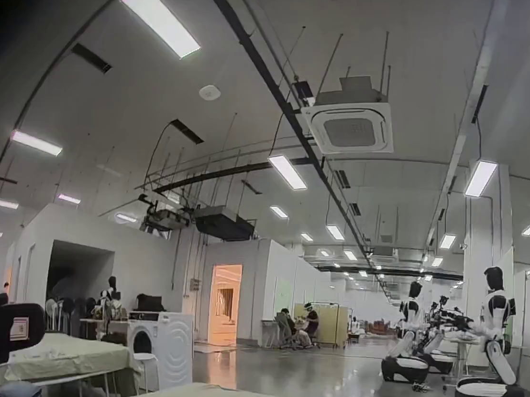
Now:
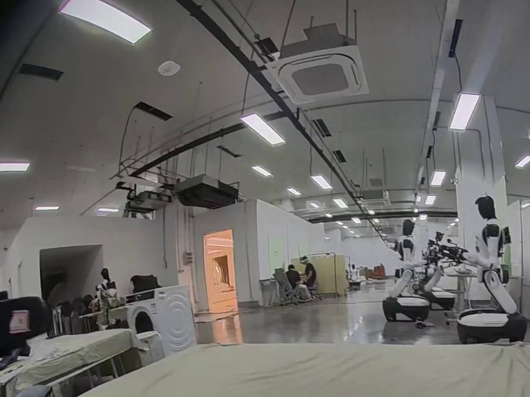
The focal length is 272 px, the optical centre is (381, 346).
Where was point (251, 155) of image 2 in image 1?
[272, 194]
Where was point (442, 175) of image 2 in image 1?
[452, 238]
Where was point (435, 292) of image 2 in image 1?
[434, 355]
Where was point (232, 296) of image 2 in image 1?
[232, 331]
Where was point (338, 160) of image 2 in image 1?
[354, 213]
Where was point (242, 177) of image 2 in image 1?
[260, 215]
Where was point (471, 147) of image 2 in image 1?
[482, 214]
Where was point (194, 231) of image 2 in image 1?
[206, 260]
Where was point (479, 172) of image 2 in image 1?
[487, 239]
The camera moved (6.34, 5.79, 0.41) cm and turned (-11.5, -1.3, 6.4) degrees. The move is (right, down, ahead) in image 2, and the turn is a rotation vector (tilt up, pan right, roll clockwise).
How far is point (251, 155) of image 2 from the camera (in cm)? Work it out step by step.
Same point in image 1: (272, 194)
Lens distortion: too large to triangulate
Depth by eye ≈ 655.6 cm
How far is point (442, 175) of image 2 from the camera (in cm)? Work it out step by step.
Same point in image 1: (452, 238)
Lens distortion: too large to triangulate
Depth by eye ≈ 642.2 cm
